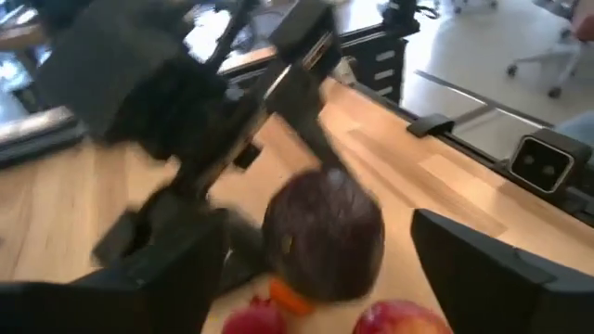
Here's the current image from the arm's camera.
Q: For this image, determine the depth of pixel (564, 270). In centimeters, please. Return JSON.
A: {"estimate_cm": 6}
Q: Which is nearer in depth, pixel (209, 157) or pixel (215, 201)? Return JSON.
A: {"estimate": "pixel (209, 157)"}
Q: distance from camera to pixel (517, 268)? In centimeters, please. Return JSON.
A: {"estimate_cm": 6}
